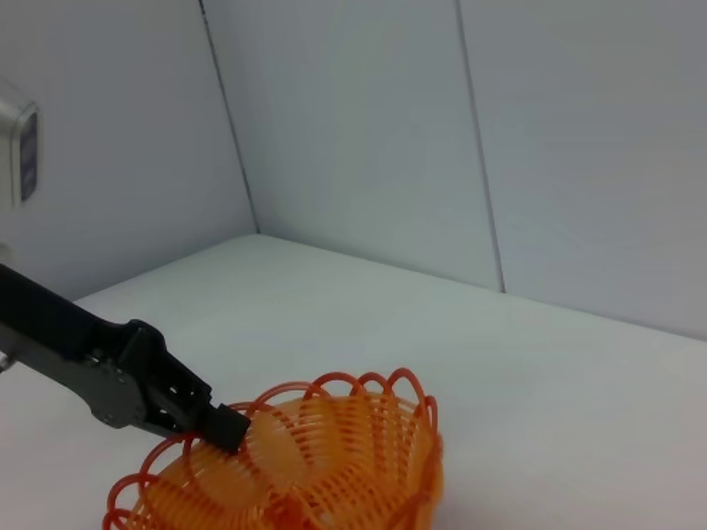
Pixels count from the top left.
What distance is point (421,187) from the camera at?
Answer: about 663 millimeters
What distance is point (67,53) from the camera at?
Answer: about 786 millimeters
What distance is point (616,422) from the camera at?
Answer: about 450 millimeters
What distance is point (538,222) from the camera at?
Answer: about 576 millimeters
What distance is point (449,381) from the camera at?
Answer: about 527 millimeters
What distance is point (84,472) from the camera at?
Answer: about 516 millimeters
